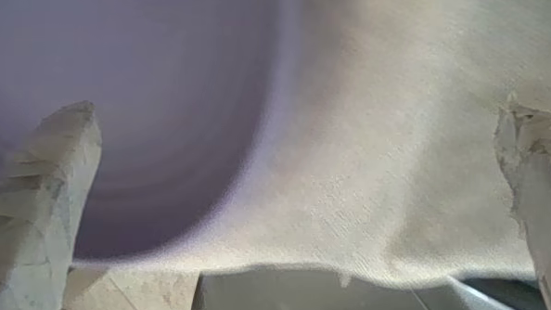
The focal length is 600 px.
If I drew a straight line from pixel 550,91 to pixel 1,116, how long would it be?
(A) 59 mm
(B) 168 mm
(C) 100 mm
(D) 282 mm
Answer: B
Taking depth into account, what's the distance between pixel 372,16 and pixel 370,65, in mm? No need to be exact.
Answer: 13 mm.
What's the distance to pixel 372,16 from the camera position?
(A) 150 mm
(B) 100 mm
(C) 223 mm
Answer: A
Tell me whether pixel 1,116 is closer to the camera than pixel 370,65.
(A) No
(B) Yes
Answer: A
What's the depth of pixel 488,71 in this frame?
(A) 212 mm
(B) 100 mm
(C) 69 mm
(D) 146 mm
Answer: D
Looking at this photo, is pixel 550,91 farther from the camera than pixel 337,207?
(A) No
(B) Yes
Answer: A
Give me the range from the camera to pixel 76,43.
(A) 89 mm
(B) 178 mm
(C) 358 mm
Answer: B
